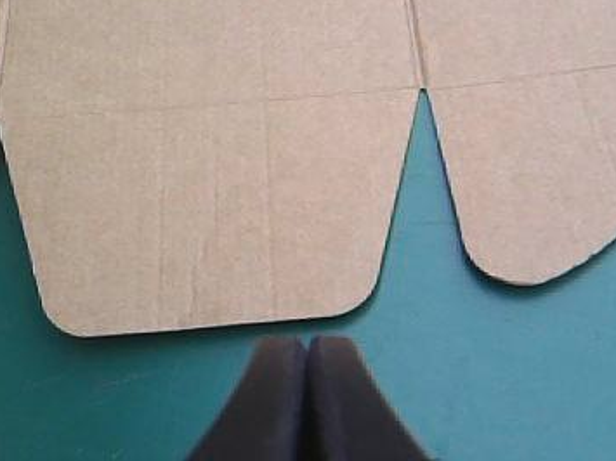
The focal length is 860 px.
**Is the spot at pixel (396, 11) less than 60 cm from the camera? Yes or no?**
Yes.

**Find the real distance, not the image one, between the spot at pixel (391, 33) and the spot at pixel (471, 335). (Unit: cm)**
11.2 cm.

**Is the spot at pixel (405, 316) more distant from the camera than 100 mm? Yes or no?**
Yes.

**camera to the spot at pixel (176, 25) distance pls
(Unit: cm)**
31.8 cm.

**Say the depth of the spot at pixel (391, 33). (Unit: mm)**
303 mm.

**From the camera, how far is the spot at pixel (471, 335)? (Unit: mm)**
262 mm.

